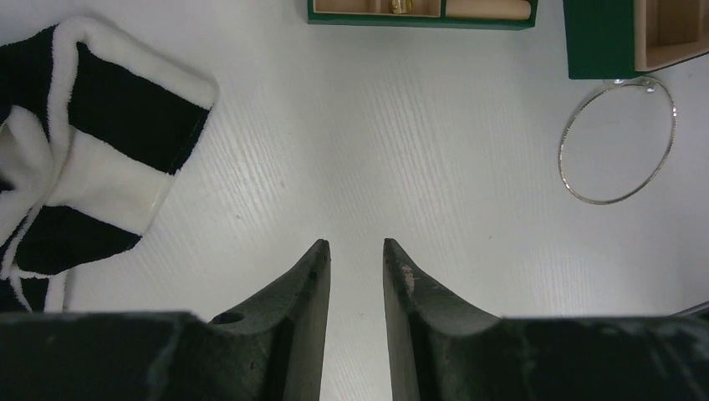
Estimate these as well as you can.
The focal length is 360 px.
fingertips to the black-and-white striped cloth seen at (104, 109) under 50 cm?
A: Yes
B: No
A
Identify whether the green case seen at (326, 18) is left or right of the gripper in the image.
A: right
B: left
B
